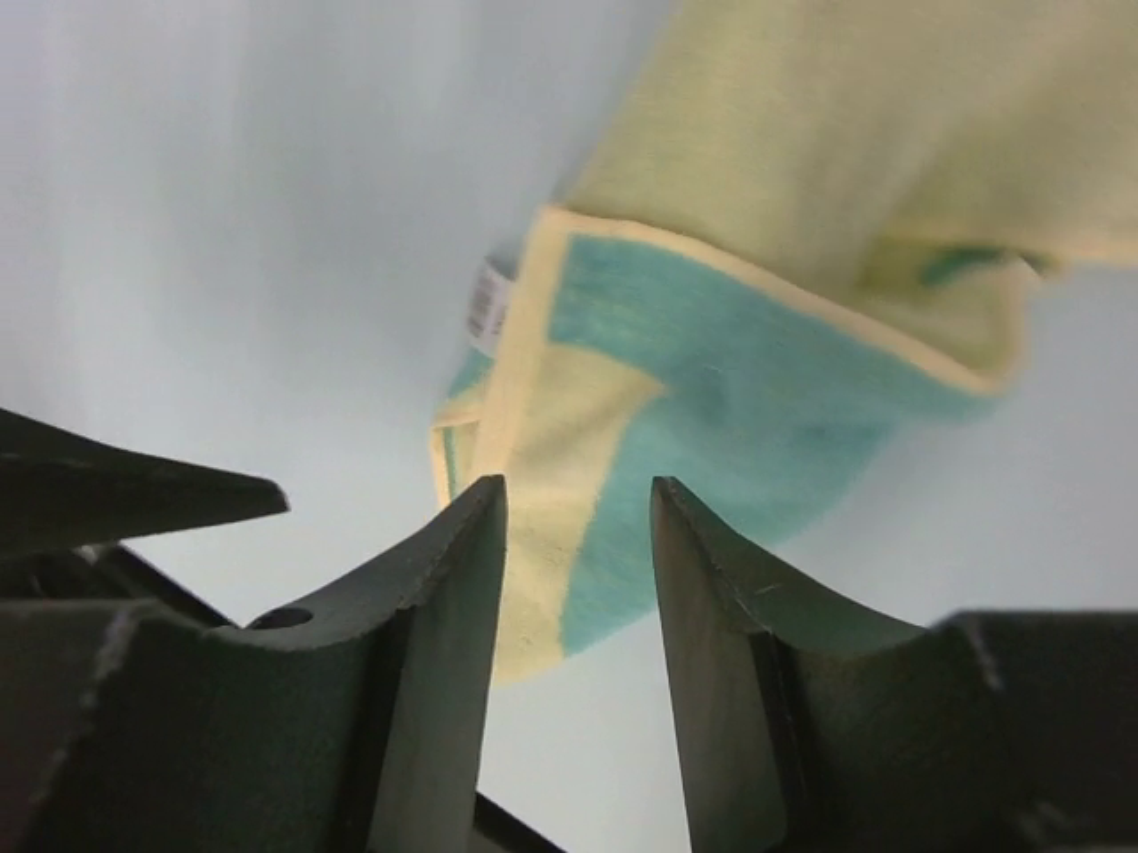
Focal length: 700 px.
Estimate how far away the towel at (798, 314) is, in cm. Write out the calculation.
Physical span ~ 14.4 cm
Endpoints: (642, 74), (883, 445)
Span in pixels = sqrt((883 - 642)**2 + (445 - 74)**2) = 442 px
Depth = focal length * physical span / span in pixels = 700 * 14.4 / 442 = 22.8 cm
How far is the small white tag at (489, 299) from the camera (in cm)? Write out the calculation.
Physical span ~ 3.1 cm
Endpoints: (476, 347), (498, 272)
Span in pixels = sqrt((498 - 476)**2 + (347 - 272)**2) = 78 px
Depth = focal length * physical span / span in pixels = 700 * 3.1 / 78 = 27.8 cm
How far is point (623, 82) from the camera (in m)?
0.23
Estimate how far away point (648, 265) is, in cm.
22.7
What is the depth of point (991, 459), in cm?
20.8
